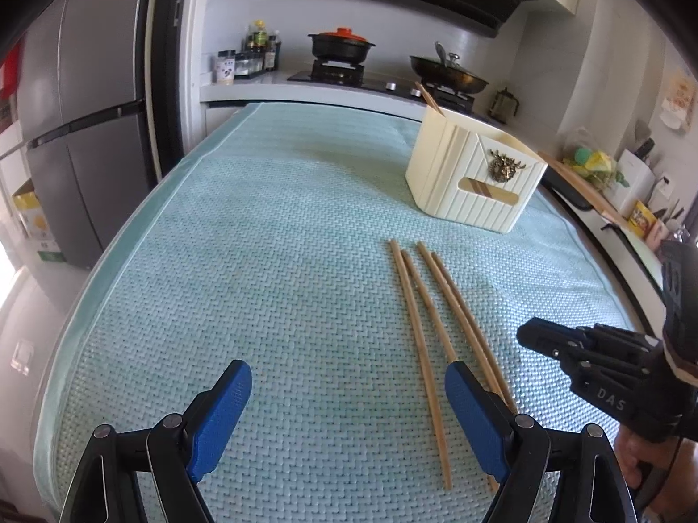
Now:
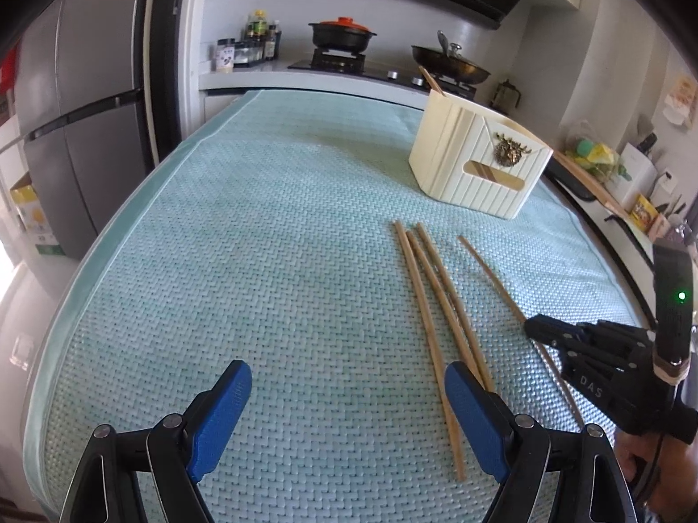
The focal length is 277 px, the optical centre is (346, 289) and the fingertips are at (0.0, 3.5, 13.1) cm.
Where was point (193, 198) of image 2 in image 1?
[195, 217]
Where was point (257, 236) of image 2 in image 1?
[257, 256]
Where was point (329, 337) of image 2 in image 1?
[325, 354]
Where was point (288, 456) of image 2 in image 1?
[287, 465]
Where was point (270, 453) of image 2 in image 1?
[271, 462]
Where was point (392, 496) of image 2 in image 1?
[383, 501]
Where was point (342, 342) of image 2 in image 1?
[338, 359]
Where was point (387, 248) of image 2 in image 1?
[382, 267]
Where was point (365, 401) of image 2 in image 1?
[358, 415]
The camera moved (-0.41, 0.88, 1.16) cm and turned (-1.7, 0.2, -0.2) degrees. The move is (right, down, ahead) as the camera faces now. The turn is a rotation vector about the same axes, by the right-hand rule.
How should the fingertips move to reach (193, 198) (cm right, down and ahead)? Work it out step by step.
Match in image 1: (195, 217)
Lens distortion: too large to triangulate
Estimated depth ≈ 24.9 cm
Right of the camera ≈ -16.2 cm
Down from the camera ≈ -9.6 cm
Offset = (right, down, depth) − fingertips = (-16.2, -9.6, 24.9) − (0.0, 3.5, 13.1) = (-16.2, -13.1, 11.8) cm
Would the fingertips close on that exact spot? no
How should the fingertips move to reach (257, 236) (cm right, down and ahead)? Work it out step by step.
Match in image 1: (257, 256)
Lens distortion: too large to triangulate
Estimated depth ≈ 22.8 cm
Right of the camera ≈ -7.7 cm
Down from the camera ≈ -4.6 cm
Offset = (right, down, depth) − fingertips = (-7.7, -4.6, 22.8) − (0.0, 3.5, 13.1) = (-7.7, -8.1, 9.7) cm
Would the fingertips close on that exact spot? no
